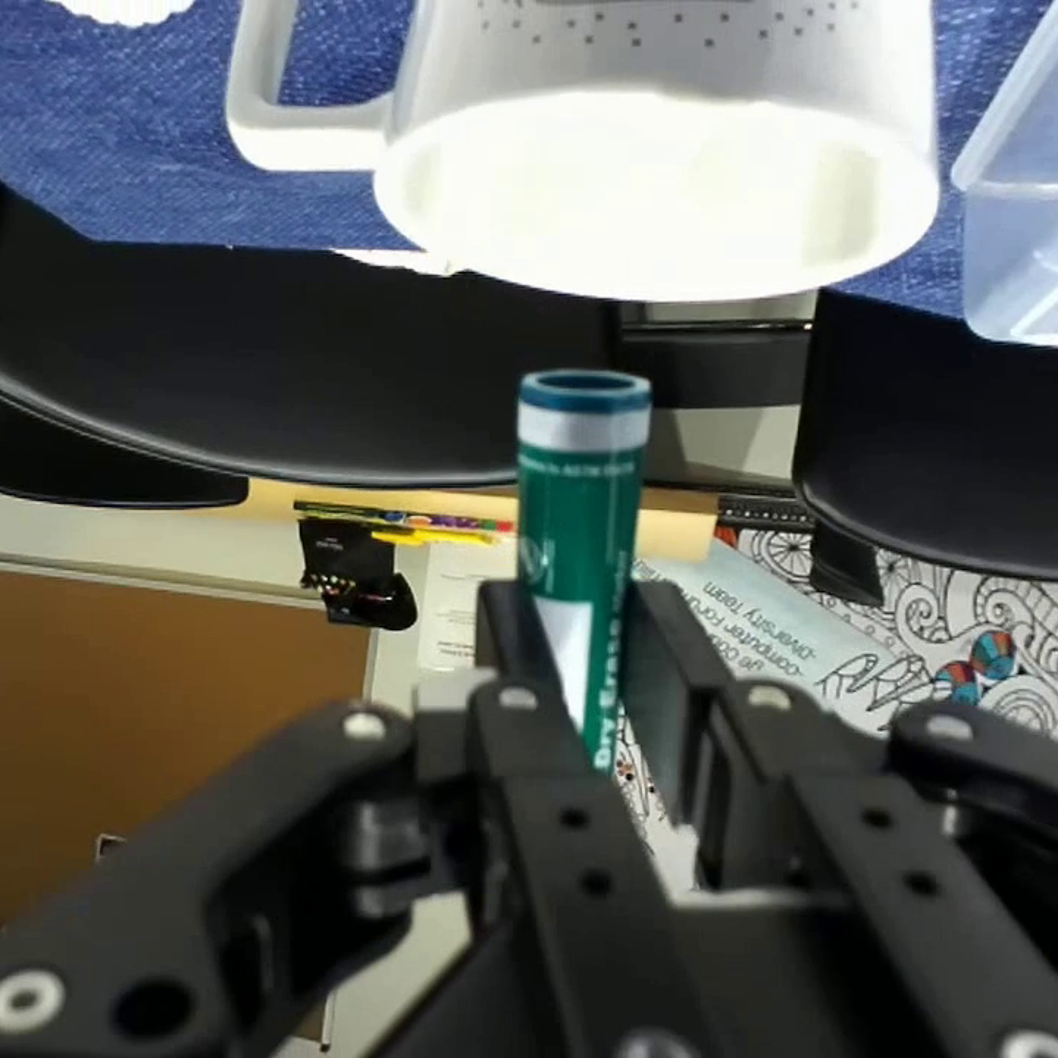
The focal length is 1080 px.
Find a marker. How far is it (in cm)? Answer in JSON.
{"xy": [584, 515], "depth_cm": 15.2}
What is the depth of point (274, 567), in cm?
258.7
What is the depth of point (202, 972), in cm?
8.6
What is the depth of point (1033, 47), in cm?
27.1
